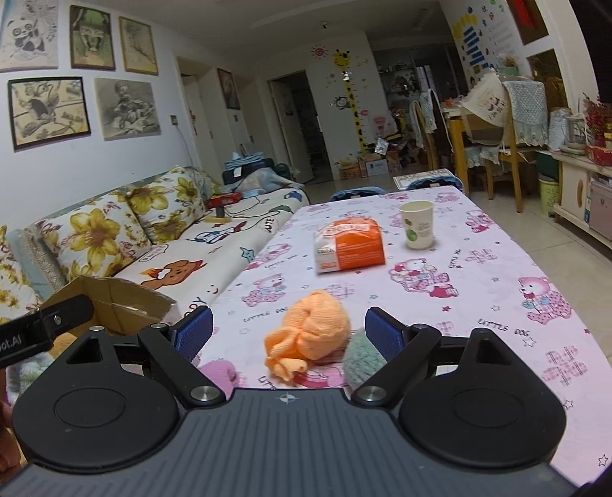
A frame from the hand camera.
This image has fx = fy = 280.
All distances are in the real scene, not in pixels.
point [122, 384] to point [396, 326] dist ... 97 millimeters
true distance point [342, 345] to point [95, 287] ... 310 millimeters
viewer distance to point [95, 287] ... 317 millimeters
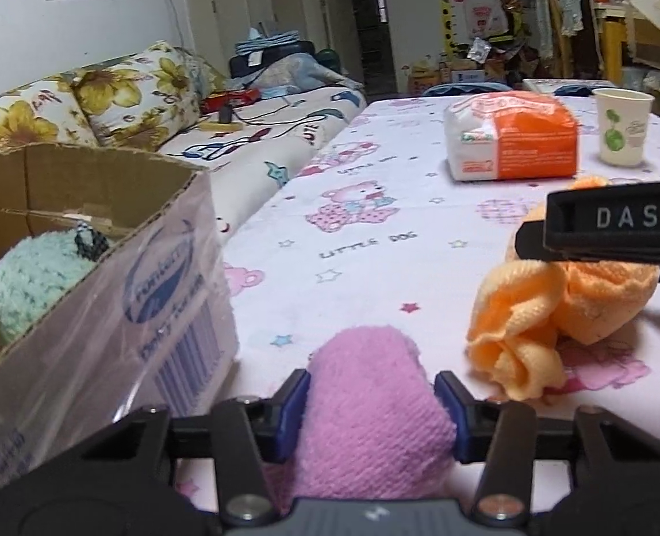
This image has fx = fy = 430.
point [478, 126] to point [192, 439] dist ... 329 millimeters
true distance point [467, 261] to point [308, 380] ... 158 millimeters
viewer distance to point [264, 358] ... 207 millimeters
